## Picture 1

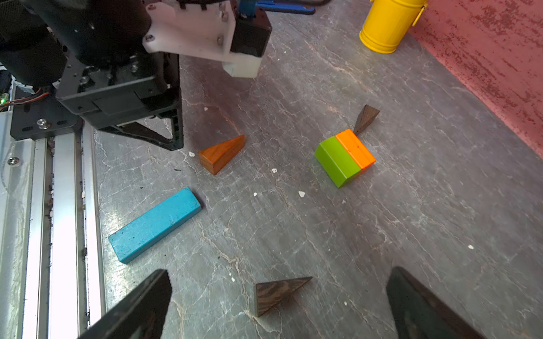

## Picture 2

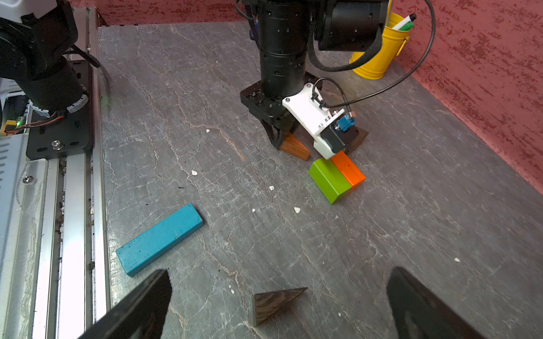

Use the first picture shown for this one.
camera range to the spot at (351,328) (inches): 9.7
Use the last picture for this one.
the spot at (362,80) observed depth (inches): 21.2
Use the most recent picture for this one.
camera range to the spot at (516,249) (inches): 14.0
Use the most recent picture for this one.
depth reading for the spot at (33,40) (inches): 9.8
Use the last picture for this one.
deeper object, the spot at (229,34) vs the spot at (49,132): spot at (229,34)
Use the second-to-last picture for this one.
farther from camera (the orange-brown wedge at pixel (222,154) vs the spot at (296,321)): orange-brown wedge at pixel (222,154)
